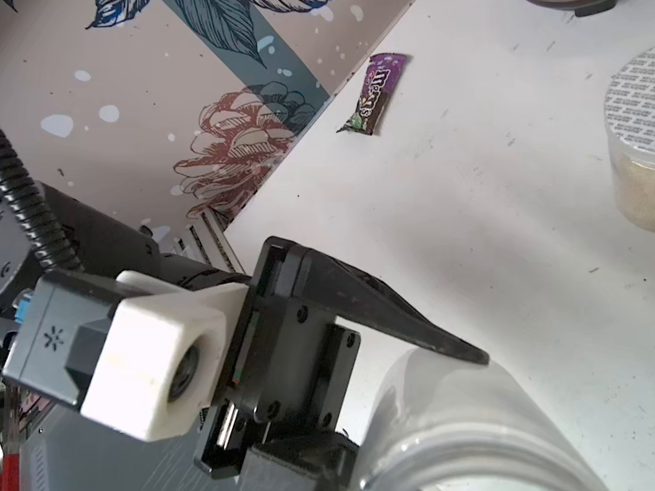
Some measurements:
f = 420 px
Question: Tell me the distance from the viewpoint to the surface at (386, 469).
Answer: 9.0 cm

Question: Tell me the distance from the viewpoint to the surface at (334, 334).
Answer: 21.4 cm

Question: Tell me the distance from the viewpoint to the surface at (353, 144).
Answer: 58.5 cm

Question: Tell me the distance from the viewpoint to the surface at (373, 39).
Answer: 70.9 cm

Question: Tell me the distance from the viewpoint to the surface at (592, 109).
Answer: 40.7 cm

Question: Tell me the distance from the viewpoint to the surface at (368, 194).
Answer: 53.5 cm

